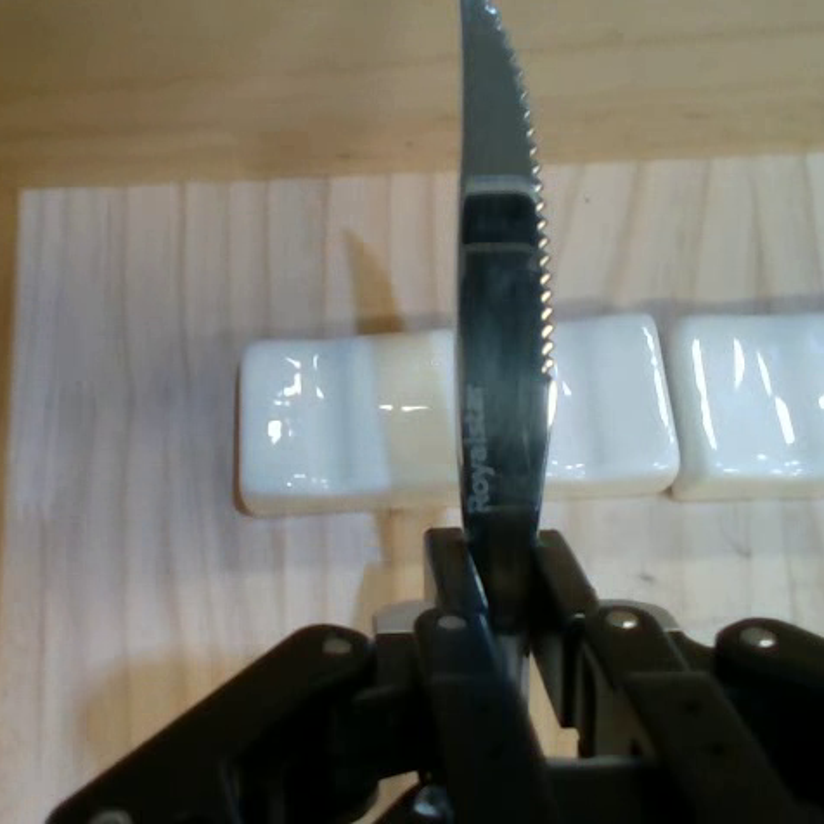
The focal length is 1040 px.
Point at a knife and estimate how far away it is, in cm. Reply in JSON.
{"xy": [506, 326], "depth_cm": 16.2}
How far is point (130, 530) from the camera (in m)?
0.276
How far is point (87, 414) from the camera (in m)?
0.285
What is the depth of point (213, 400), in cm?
28.3
